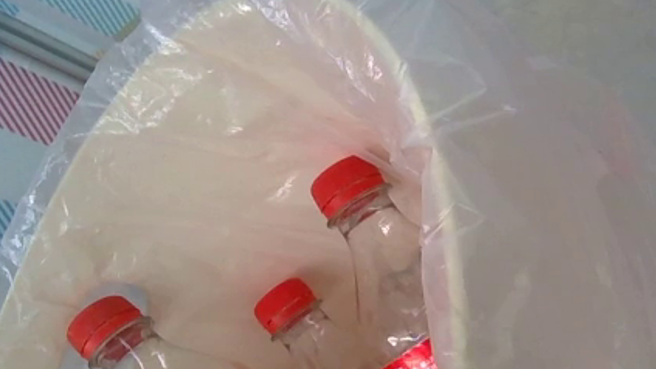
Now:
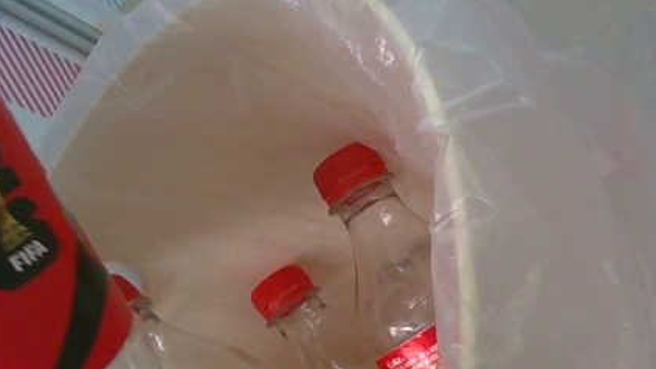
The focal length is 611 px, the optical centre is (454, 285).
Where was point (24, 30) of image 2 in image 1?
[24, 62]
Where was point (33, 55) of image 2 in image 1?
[33, 85]
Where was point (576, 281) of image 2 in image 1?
moved
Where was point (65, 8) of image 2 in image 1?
[63, 39]
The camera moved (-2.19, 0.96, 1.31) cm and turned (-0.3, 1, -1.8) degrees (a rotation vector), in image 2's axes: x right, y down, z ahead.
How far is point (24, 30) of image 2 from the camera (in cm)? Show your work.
In image 1: (24, 62)
Lens distortion: too large to triangulate
Depth ≈ 74.2 cm
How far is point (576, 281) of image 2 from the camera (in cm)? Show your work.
In image 1: it moved, so can't triangulate
Depth ≈ 10.6 cm
